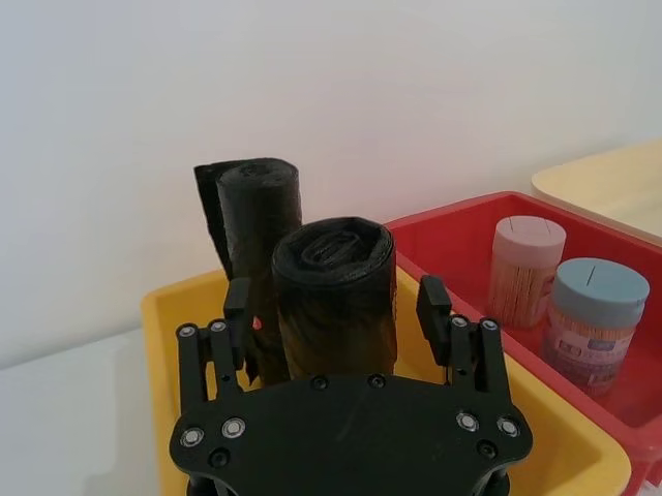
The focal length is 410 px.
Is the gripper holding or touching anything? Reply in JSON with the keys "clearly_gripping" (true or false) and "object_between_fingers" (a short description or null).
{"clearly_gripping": false, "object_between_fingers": "black roll"}

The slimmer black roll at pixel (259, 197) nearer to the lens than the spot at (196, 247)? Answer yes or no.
yes

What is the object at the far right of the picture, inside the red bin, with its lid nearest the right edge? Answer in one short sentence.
It is a clear plastic jar of toothpicks with a blue-grey lid.

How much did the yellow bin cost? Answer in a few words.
Can't tell from the photo.

